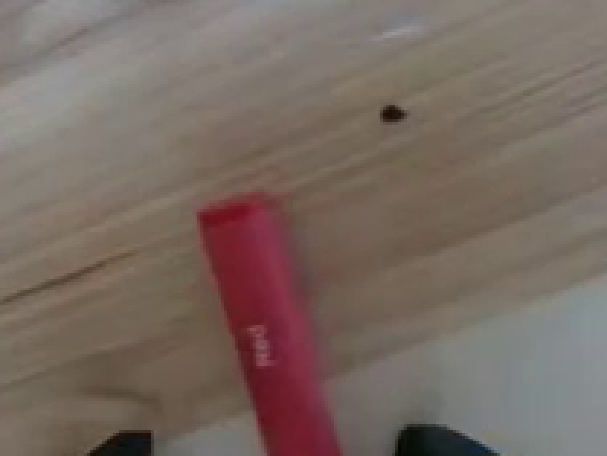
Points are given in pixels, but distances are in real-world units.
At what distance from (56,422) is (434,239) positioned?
1.71 inches

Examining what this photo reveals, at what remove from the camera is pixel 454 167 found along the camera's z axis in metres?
0.093

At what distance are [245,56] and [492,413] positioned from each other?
0.143ft

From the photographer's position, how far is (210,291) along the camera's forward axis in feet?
0.309

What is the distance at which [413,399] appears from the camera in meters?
0.097

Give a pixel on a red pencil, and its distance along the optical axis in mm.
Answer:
[271, 358], 92 mm

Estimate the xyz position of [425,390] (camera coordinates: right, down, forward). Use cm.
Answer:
(1.2, 1.7, 9.7)

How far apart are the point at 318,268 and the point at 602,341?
0.029 metres

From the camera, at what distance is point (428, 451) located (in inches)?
3.74

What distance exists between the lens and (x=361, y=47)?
0.091 metres

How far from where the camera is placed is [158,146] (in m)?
0.092

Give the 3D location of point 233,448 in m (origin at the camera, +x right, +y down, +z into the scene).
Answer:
(-0.007, 0.023, 0.097)

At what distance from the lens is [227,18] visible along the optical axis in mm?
90

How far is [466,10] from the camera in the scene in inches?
3.55

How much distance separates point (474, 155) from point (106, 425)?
4.6cm
